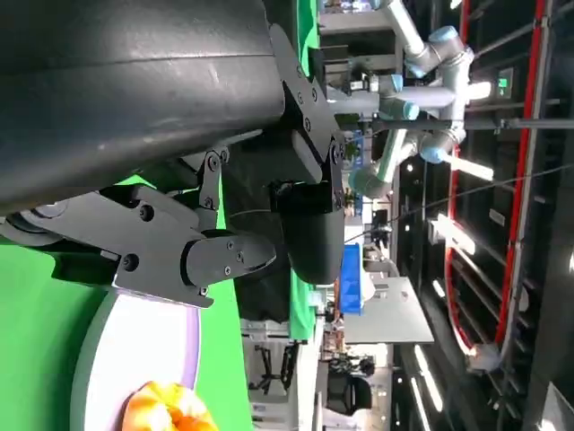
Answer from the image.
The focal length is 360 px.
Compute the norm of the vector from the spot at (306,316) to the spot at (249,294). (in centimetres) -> 19 cm.
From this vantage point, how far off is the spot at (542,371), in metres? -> 3.54 m.
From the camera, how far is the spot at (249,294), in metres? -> 1.12 m.
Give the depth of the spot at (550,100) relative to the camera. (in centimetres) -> 360 cm.
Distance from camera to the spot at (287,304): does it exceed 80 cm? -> Yes.
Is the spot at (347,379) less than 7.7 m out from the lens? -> Yes.
